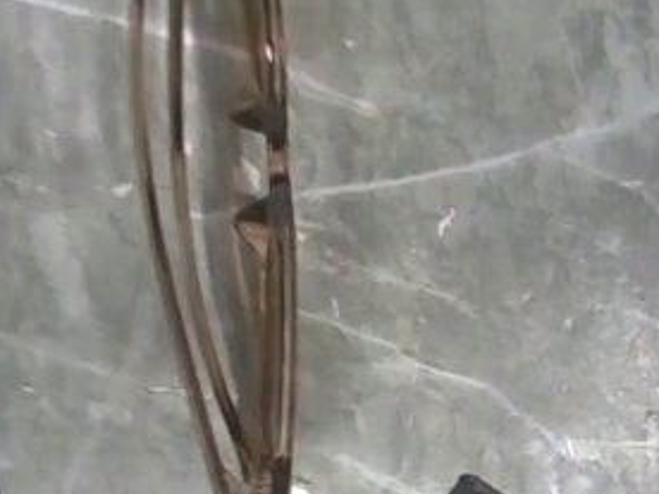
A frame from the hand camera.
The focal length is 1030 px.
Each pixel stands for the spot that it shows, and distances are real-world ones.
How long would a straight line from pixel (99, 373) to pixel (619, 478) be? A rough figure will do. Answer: They're about 12 centimeters apart.
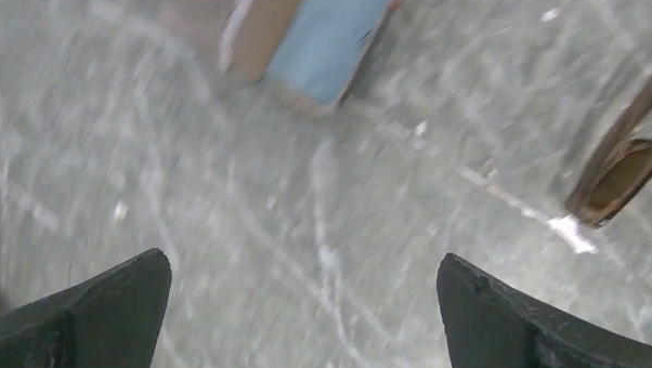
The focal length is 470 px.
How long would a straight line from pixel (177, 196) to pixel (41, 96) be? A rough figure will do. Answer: They're about 15 centimeters apart.
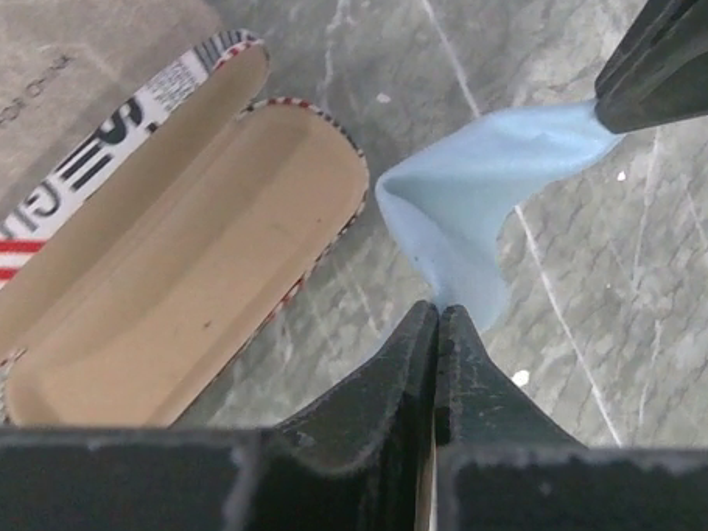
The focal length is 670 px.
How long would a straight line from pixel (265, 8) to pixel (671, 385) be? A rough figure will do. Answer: They're about 24 centimeters apart.
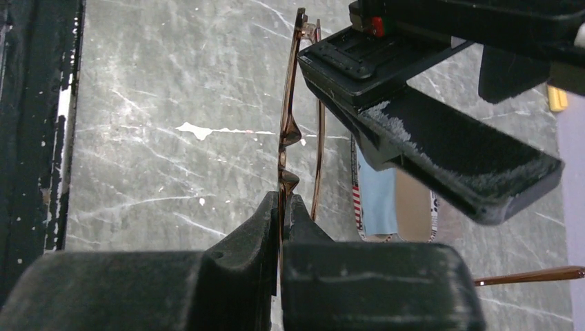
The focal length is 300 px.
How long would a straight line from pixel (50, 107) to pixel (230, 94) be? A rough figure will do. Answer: They're about 19 centimeters apart.
